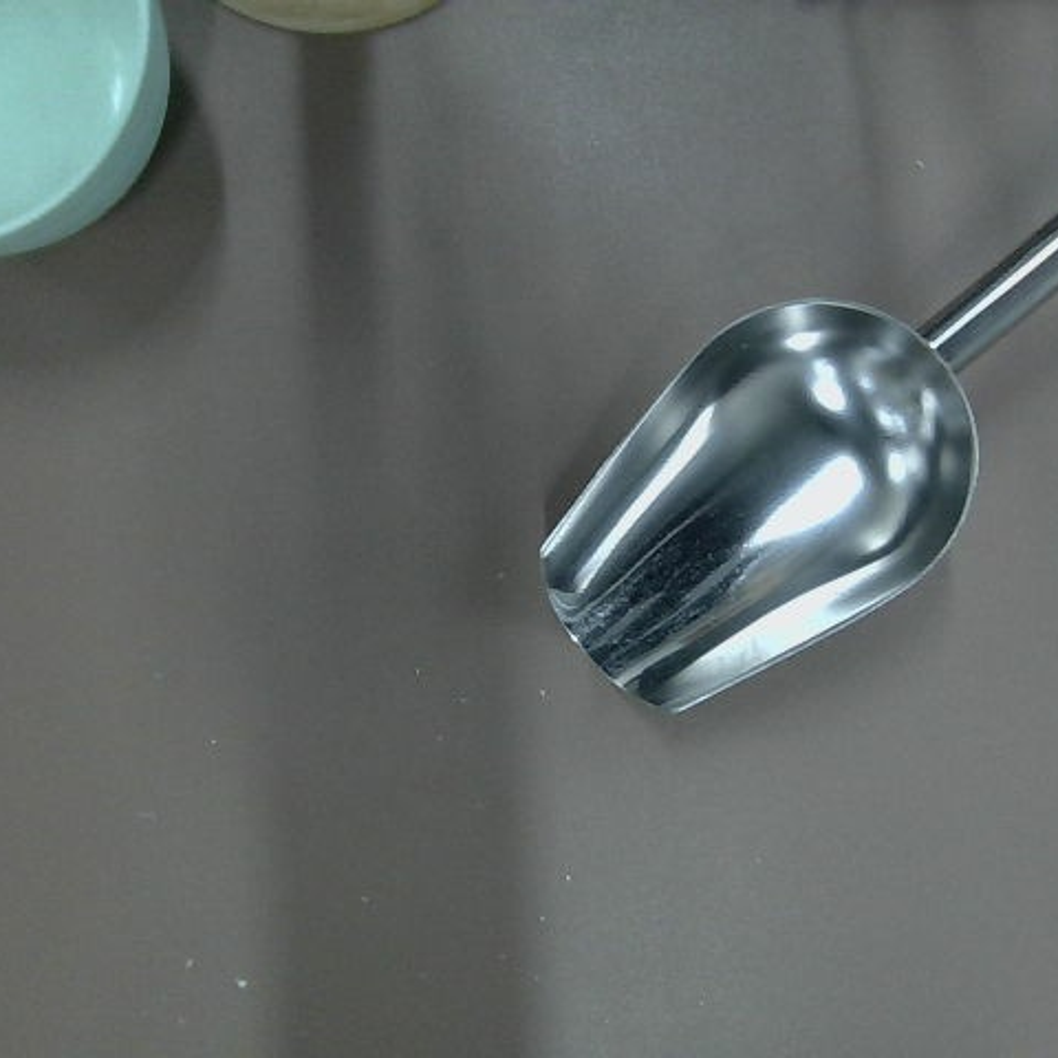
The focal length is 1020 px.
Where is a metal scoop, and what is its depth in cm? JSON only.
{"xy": [770, 525], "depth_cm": 33.0}
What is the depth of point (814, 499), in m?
0.329
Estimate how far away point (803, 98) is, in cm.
35.5
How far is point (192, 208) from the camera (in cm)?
35.9
